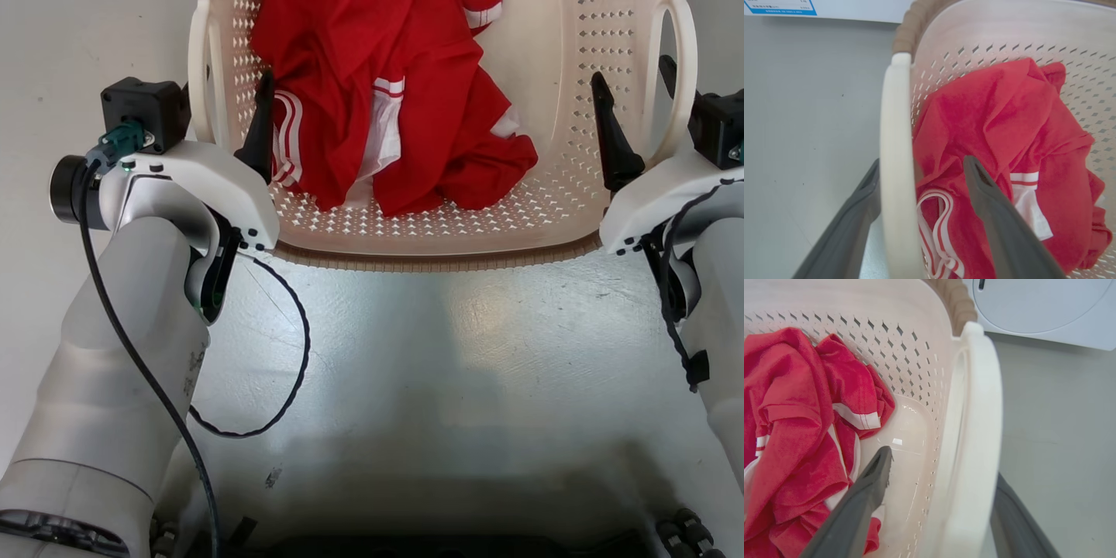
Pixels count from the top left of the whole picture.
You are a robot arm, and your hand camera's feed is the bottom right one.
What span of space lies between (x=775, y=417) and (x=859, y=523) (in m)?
0.119

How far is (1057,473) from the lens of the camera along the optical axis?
18.7 centimetres

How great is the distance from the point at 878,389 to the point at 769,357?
0.090m

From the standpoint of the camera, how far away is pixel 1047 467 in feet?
0.622

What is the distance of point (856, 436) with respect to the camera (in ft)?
0.601

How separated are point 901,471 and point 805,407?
103 mm

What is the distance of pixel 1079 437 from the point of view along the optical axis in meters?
0.193

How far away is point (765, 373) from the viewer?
13.9 cm

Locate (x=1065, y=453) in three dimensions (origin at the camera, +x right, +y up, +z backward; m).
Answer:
(0.137, -0.036, -0.191)

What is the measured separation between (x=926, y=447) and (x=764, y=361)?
158 millimetres

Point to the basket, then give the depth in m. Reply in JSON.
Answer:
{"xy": [896, 337], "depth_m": 0.139}

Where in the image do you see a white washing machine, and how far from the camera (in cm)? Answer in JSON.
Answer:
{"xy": [1047, 306], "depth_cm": 16.6}

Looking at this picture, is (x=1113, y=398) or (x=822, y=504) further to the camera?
(x=1113, y=398)

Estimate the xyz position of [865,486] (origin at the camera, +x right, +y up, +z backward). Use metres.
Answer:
(-0.025, -0.027, -0.073)

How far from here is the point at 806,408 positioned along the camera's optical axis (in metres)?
0.141

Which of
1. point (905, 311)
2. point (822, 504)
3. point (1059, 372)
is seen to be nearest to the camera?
point (905, 311)

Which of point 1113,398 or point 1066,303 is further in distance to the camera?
point 1113,398

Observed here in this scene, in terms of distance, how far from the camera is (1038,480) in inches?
7.37

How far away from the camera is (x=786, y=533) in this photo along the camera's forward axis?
131 mm
